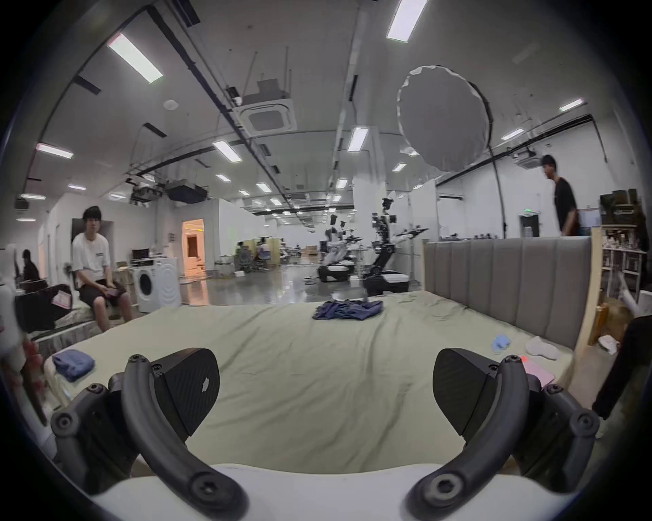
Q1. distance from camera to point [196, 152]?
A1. ~403.5 centimeters

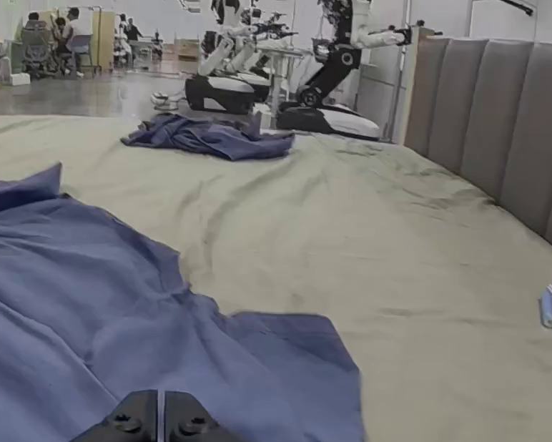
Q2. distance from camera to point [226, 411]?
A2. ~21.7 centimeters

